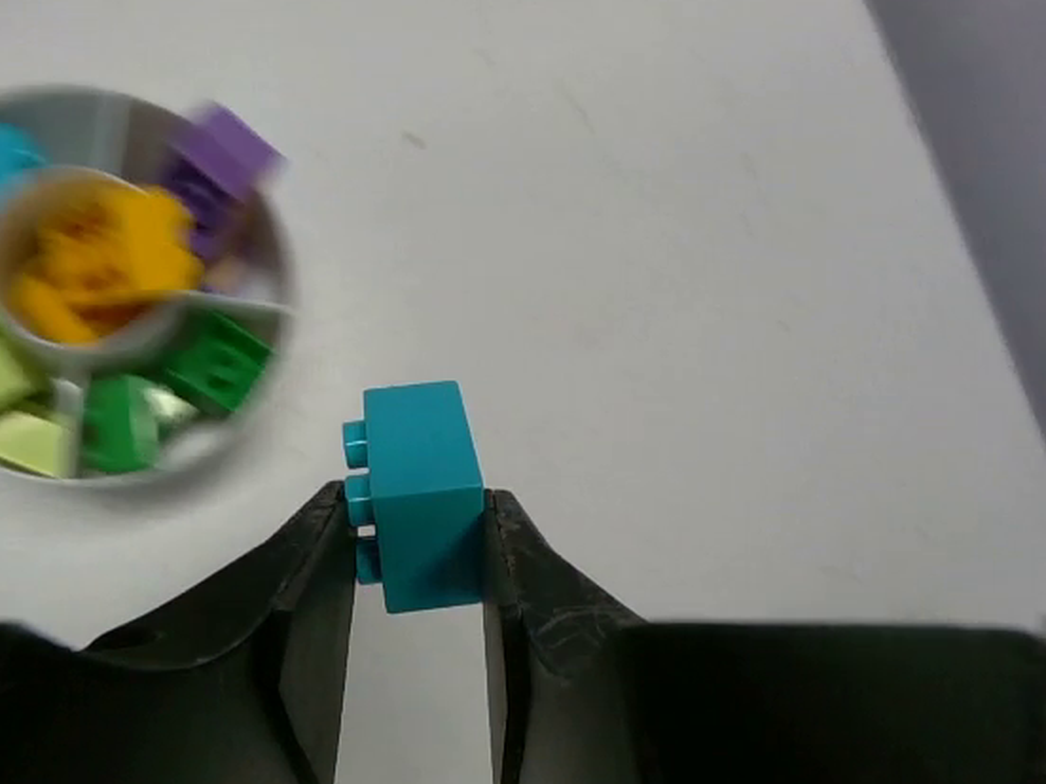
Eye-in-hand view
Need the closer of the round white bowl at pixel (264, 345) and the cyan brick at pixel (421, 491) to the camera.
1: the cyan brick 2: the round white bowl
-> 1: the cyan brick
The cyan brick at pixel (421, 491) less wide than 5.6 centimeters?
1: No 2: Yes
-> 2: Yes
what length is the cyan brick at pixel (421, 491)
1: 2 centimeters 2: 4 centimeters 3: 8 centimeters 4: 1 centimeter
-> 2: 4 centimeters
